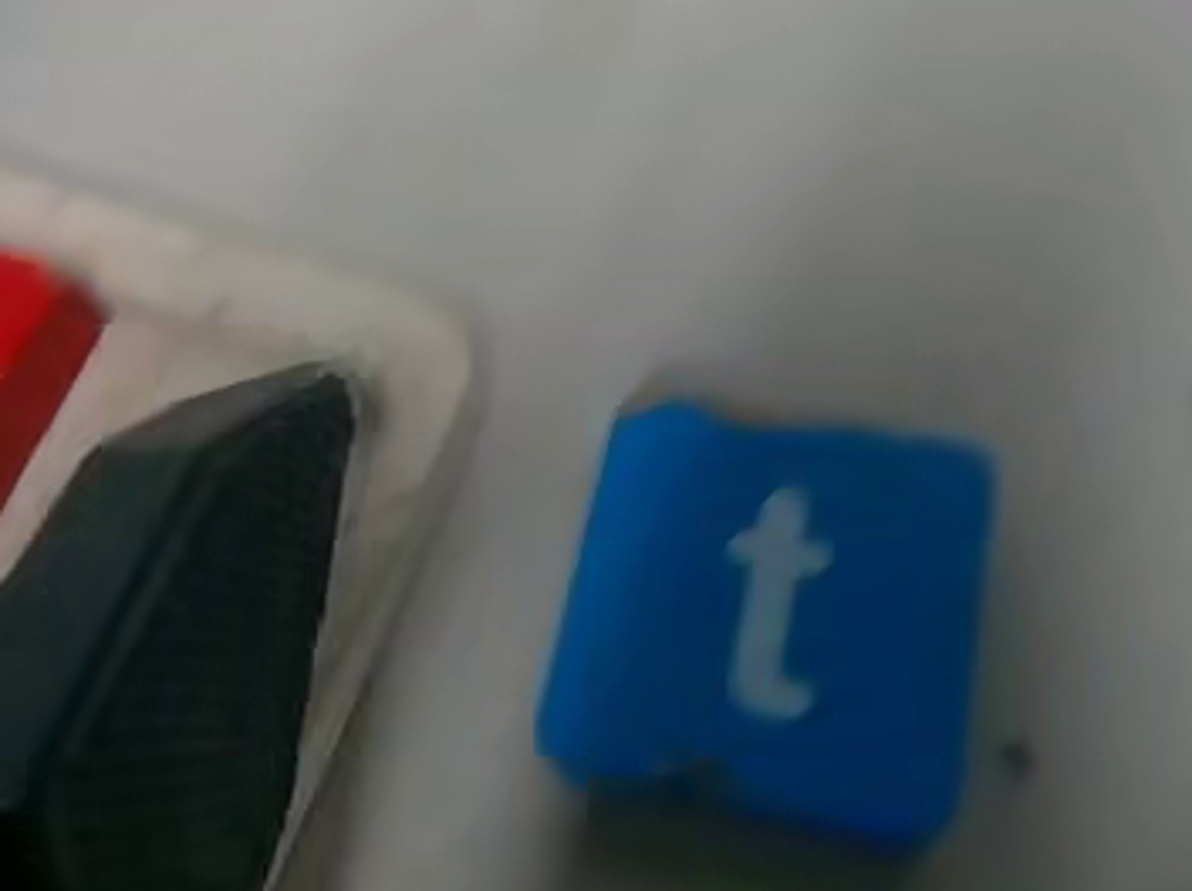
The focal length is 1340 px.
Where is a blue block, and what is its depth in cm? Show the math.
Position in the image: (768, 649)
Edges: (570, 586), (973, 653)
Size in the image = sqrt((973 - 570)^2 + (653 - 586)^2) = 409 px
Physical size: about 3.1 cm
Distance from the camera = focal length * physical size / size in the image = 1340 * 3.1 / 409 = 10.2 cm
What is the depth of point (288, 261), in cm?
12.5
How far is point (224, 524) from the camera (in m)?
0.074
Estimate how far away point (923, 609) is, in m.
0.099
